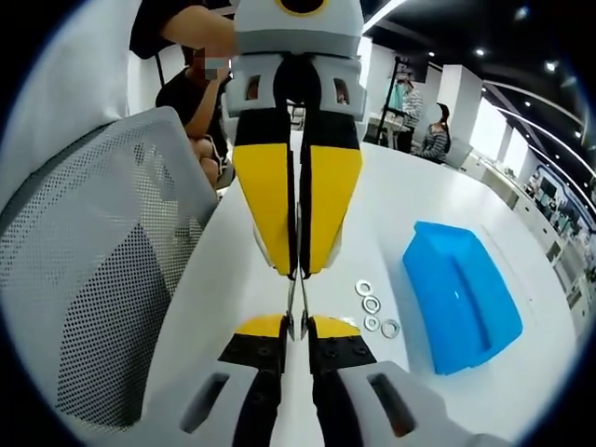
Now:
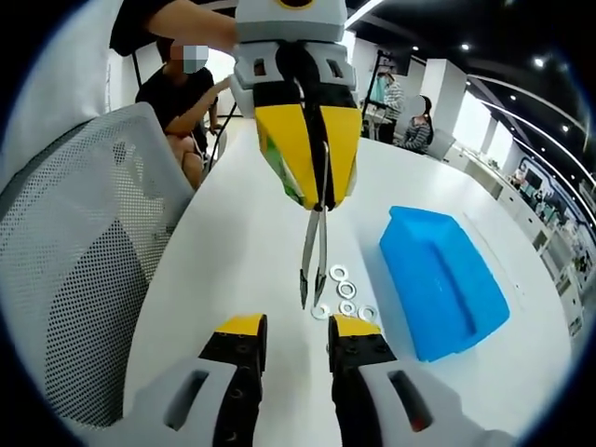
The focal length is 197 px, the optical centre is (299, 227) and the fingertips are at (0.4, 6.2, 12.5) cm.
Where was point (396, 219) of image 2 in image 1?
[420, 234]
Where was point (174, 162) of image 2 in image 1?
[198, 168]
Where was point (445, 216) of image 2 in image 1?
[465, 231]
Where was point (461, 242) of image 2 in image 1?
[480, 256]
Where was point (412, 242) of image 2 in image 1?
[434, 257]
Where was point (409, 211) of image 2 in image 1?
[432, 226]
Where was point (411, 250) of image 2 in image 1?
[433, 265]
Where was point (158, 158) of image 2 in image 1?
[182, 163]
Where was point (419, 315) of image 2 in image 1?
[439, 330]
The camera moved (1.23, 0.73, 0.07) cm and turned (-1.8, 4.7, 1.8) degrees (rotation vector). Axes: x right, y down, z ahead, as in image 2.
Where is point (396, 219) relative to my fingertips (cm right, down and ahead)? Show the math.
Match in image 1: (420, 234)
Lens distortion: too large to triangulate
Estimated depth ≈ 19.0 cm
Right of the camera ≈ 10.3 cm
Down from the camera ≈ -0.9 cm
Offset = (right, down, depth) - fingertips = (10.3, -0.9, 19.0) - (0.4, 6.2, 12.5) = (9.9, -7.1, 6.5) cm
Would the fingertips close on that exact spot? no
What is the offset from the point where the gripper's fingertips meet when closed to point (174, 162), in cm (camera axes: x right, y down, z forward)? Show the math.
Match in image 1: (198, 168)
Lens distortion: too large to triangulate
Estimated depth ≈ 22.1 cm
Right of the camera ≈ -17.1 cm
Down from the camera ≈ -8.9 cm
Offset = (right, down, depth) - fingertips = (-17.1, -8.9, 22.1) - (0.4, 6.2, 12.5) = (-17.5, -15.1, 9.6) cm
Would the fingertips close on that exact spot? no
